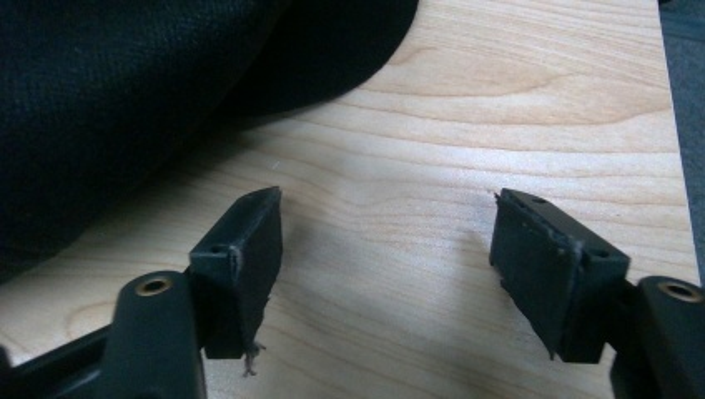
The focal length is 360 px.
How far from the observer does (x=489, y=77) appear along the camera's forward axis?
14.4cm

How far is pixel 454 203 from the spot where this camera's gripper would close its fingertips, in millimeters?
30

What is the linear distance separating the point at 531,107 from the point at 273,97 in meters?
0.100

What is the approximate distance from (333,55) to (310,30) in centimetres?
1.5

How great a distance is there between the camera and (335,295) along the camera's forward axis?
11.3 cm

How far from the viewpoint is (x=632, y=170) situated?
0.417 ft

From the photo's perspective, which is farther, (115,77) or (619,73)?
(619,73)

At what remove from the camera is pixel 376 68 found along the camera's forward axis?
0.492ft

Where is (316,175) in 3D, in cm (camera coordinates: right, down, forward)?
(-1.3, -0.9, 13.1)

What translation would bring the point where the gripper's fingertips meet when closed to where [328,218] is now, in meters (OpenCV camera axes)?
(-0.017, 0.000, 0.011)

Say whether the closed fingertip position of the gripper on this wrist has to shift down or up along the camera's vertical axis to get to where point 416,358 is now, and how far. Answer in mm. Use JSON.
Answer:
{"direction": "down", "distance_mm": 40}

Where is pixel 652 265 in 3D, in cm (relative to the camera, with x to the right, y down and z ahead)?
(9.5, 2.1, 11.3)

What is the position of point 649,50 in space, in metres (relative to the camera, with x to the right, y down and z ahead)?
(0.122, -0.061, 0.147)

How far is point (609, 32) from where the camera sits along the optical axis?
0.152 metres

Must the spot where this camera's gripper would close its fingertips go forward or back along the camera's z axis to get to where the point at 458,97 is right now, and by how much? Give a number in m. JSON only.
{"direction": "forward", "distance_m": 0.027}

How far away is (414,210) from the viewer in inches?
4.85

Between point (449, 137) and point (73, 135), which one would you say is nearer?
point (73, 135)

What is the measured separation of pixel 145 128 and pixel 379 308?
0.286ft

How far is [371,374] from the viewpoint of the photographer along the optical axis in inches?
4.11

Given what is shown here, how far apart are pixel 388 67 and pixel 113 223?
4.74 inches

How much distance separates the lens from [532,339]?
106 millimetres

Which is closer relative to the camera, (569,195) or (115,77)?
(115,77)

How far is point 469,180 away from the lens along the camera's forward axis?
0.128 metres
